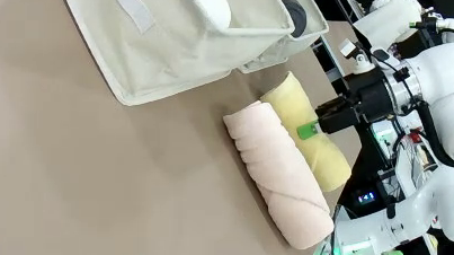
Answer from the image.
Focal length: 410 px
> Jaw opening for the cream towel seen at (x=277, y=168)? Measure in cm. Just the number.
7.6
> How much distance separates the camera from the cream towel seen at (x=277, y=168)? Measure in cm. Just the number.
54.4
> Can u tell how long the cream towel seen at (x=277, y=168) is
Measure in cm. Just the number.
20.8
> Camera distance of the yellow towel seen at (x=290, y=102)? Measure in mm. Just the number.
695
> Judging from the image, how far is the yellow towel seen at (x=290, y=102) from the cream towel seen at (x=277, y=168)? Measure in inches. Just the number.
7.4
